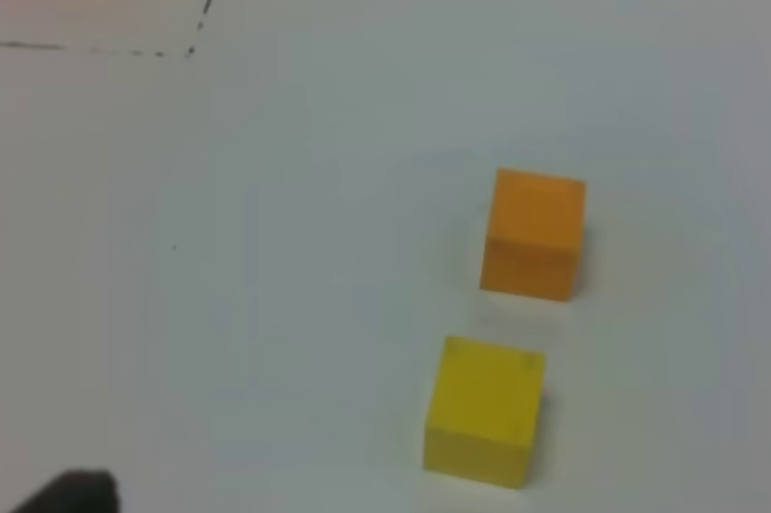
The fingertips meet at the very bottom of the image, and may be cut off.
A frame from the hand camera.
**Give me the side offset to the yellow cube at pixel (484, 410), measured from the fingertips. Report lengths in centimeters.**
2.9 cm right

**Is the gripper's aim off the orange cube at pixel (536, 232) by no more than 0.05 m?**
No

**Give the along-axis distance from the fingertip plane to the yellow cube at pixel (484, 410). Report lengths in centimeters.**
Approximately 21.3 cm

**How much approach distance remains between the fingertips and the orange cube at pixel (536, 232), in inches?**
Approximately 11.3 in

